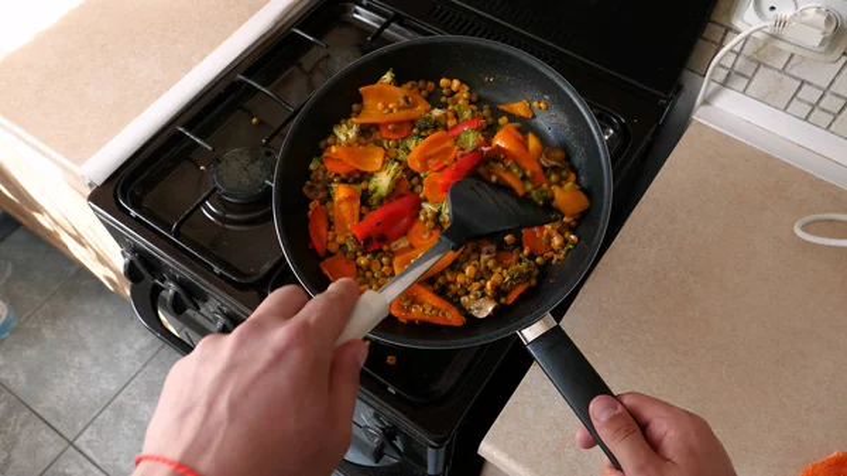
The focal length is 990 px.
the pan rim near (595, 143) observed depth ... 84 cm.
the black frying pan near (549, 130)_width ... 29 cm.
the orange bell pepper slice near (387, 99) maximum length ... 6 cm.
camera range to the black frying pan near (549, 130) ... 89 cm.
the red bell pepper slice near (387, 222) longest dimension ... 6 cm.
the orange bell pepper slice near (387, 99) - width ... 3 cm.
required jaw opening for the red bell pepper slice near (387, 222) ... 3 cm.
